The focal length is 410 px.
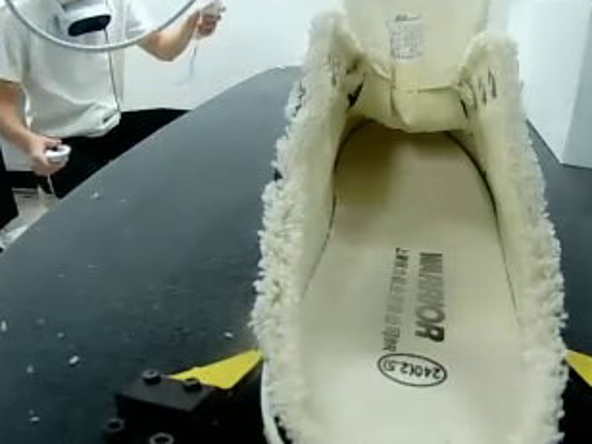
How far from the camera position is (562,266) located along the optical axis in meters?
0.163

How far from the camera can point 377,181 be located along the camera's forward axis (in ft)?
0.579

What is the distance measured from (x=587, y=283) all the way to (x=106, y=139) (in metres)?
1.284

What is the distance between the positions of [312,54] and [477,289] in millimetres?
91

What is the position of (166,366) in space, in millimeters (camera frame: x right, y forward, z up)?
(-49, 134, -50)

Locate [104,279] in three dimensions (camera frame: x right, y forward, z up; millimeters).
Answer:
(-94, 179, -27)

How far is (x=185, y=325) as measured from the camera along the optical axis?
15.1 cm

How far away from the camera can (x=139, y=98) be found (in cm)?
158.2

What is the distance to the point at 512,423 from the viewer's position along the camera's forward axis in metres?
0.069

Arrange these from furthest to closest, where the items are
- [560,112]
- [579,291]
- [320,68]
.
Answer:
1. [560,112]
2. [579,291]
3. [320,68]

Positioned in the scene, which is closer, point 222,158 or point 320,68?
point 320,68

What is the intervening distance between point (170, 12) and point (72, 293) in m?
1.575

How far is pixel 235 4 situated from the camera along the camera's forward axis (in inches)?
53.61

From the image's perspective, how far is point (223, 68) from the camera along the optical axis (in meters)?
1.487

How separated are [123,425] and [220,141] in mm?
284

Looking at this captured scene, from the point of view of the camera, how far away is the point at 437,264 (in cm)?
13.3

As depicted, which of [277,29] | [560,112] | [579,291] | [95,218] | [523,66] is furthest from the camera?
[277,29]

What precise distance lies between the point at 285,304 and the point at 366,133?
0.438 ft

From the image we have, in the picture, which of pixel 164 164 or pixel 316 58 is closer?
pixel 316 58

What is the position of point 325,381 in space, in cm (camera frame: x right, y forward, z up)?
(0.6, 9.4, -3.9)

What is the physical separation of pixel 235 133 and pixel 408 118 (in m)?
0.197

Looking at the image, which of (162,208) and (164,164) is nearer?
(162,208)

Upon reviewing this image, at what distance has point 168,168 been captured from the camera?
0.949 feet
